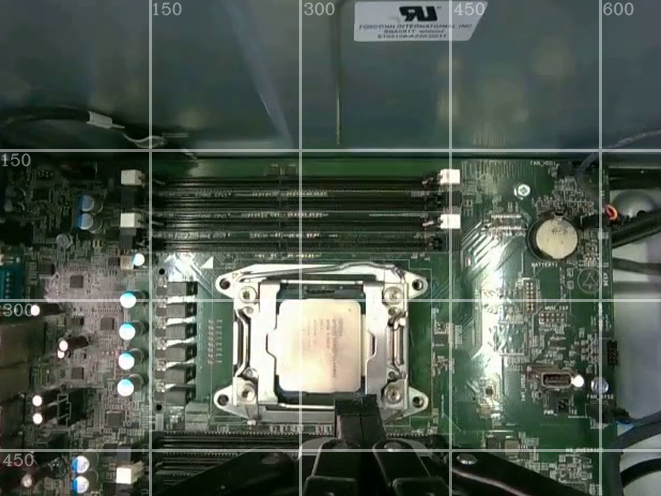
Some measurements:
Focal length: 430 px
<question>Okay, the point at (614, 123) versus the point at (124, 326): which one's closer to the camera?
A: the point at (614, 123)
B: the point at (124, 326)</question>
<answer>A</answer>
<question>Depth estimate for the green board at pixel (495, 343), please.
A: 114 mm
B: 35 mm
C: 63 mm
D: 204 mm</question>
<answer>D</answer>
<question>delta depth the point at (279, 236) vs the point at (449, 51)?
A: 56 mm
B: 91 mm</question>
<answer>B</answer>
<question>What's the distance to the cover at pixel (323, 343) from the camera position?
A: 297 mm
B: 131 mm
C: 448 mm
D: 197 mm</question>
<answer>D</answer>
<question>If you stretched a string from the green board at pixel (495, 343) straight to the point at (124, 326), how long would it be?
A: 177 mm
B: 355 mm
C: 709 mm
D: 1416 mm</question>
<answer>A</answer>
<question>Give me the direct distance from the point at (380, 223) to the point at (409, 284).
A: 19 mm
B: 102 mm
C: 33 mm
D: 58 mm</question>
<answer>C</answer>
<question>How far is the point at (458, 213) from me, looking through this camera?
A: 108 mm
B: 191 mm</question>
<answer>B</answer>
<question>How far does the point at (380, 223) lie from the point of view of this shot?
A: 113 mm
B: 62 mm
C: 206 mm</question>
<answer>C</answer>
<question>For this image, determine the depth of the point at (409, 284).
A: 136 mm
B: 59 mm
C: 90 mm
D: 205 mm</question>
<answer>D</answer>
